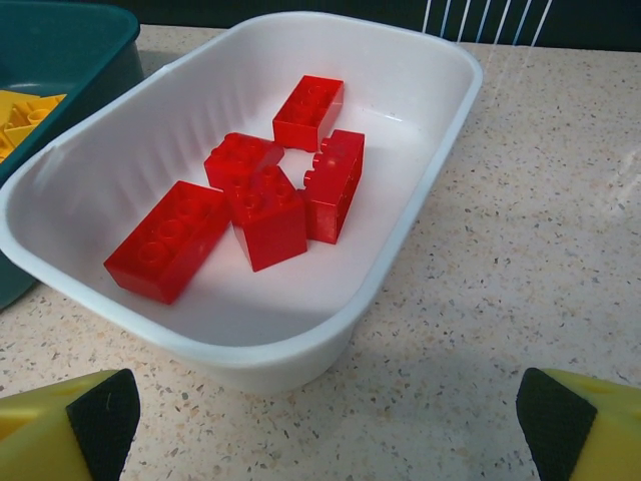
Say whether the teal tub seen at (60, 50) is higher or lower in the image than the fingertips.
Higher.

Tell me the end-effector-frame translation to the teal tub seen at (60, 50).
Left 208 mm, up 74 mm and forward 271 mm.

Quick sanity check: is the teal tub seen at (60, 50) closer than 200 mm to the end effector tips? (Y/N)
N.

